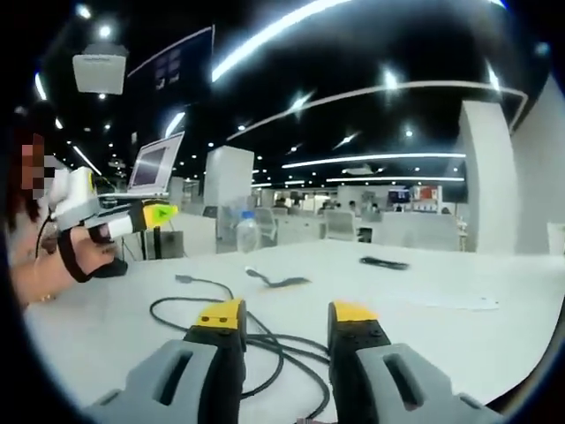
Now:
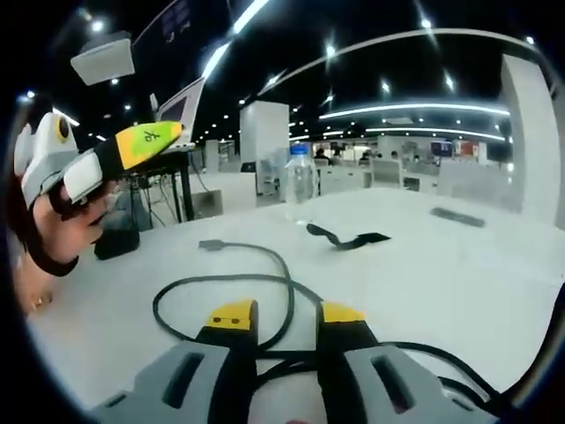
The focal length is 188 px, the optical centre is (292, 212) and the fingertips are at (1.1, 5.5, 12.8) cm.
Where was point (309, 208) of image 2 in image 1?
[254, 257]
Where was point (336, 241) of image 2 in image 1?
[268, 282]
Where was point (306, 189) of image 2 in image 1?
[252, 244]
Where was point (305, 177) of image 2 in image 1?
[252, 234]
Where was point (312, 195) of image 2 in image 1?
[256, 247]
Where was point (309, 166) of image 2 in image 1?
[255, 227]
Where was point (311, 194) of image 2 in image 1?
[255, 248]
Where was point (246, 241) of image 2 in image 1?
[209, 279]
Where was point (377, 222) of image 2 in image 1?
[307, 269]
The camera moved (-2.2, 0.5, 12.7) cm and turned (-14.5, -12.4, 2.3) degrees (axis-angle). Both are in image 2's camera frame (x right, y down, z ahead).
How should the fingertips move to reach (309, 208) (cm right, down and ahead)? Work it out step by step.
Same point in image 1: (254, 257)
Lens distortion: too large to triangulate
Depth by eye ≈ 34.1 cm
Right of the camera = (x − centre x) × depth / focal length = (309 − 292) × 34.1 / 188 = 3.1 cm
Down from the camera = (y − centre y) × depth / focal length = (208 − 212) × 34.1 / 188 = -0.7 cm
Offset = (right, down, depth) − fingertips = (3.1, -0.7, 34.1) − (1.1, 5.5, 12.8) = (2.0, -6.2, 21.3) cm
Would closing now pinch that exact spot? no
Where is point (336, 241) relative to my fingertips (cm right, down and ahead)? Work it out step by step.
Same point in image 1: (268, 282)
Lens distortion: too large to triangulate
Depth by eye ≈ 24.3 cm
Right of the camera ≈ 5.8 cm
Down from the camera ≈ 3.9 cm
Offset = (right, down, depth) − fingertips = (5.8, 3.9, 24.3) − (1.1, 5.5, 12.8) = (4.7, -1.6, 11.5) cm
Would closing now pinch that exact spot? no
